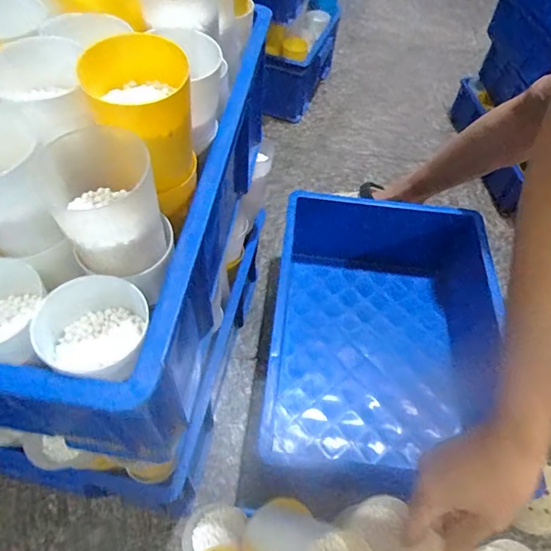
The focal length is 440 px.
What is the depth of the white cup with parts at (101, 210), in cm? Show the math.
Endpoints: (81, 128), (131, 276)
Actual span ≈ 9.5 cm
Span in the image = √((131 - 81)² + (276 - 128)²) = 156 px
Depth = focal length × actual span / span in the image = 440 × 9.5 / 156 = 26.8 cm
